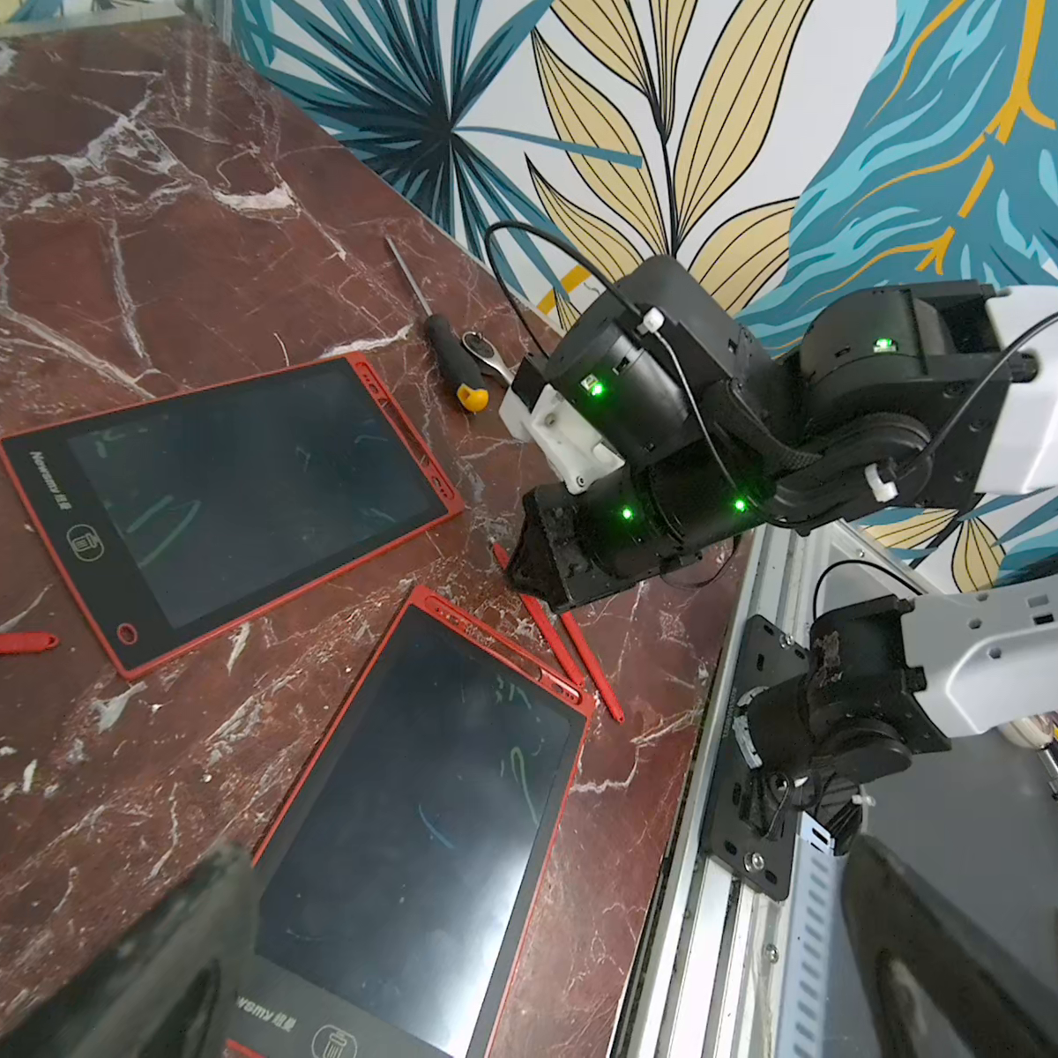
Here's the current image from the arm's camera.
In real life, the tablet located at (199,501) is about twenty-two centimetres long.
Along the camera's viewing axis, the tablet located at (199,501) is thirty-five centimetres out.
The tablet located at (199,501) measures fourteen centimetres across.
